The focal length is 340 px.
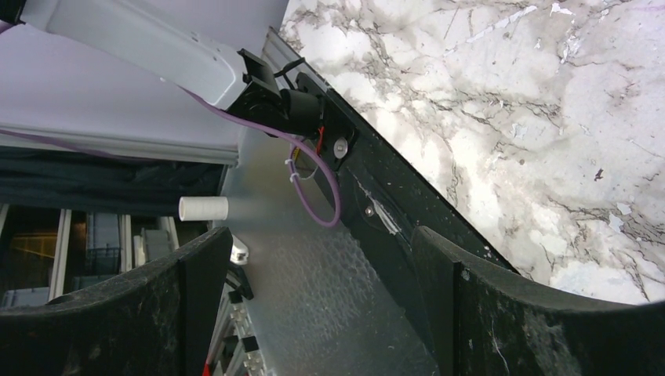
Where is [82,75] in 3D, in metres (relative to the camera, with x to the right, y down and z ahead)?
(-0.447, -0.203, 0.595)

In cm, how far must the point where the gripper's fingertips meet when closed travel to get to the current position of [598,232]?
20.3

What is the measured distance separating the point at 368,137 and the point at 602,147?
248 mm

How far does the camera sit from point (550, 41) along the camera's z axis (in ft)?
0.849

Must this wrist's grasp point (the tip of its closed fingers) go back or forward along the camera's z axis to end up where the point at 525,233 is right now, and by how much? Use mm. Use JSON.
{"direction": "forward", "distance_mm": 119}

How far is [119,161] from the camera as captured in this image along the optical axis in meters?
0.738

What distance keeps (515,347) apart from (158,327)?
8.4 cm

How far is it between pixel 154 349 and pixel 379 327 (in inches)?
13.63

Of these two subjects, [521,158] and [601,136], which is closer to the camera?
[601,136]

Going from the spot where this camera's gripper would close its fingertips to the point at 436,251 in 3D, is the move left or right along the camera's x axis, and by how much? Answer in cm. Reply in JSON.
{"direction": "right", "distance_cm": 4.2}

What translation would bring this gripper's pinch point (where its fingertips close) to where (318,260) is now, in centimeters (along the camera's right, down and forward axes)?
(-1.7, 8.7, 36.0)

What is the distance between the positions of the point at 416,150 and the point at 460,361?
286 millimetres

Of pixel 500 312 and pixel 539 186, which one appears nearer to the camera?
pixel 500 312

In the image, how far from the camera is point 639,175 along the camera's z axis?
0.213 meters

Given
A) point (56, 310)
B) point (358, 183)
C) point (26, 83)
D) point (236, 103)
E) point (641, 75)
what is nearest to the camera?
point (56, 310)

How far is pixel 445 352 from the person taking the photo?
0.110 m

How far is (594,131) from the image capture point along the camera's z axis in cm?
23.3

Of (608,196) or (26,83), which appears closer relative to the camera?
(608,196)

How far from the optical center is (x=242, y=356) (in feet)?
2.231

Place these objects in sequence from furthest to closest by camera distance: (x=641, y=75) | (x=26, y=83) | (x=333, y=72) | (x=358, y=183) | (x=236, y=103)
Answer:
(x=26, y=83) > (x=333, y=72) > (x=358, y=183) > (x=236, y=103) > (x=641, y=75)

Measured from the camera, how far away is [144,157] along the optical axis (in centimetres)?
71.2

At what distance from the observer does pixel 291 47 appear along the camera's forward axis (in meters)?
0.613

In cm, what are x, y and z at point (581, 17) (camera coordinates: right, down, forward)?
(17.7, -12.5, 24.2)

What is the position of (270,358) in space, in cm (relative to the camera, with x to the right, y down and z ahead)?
(-12.1, 31.4, 63.1)

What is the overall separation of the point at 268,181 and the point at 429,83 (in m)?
0.398

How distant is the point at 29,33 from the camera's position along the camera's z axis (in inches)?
20.87

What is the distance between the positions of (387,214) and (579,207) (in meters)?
0.192
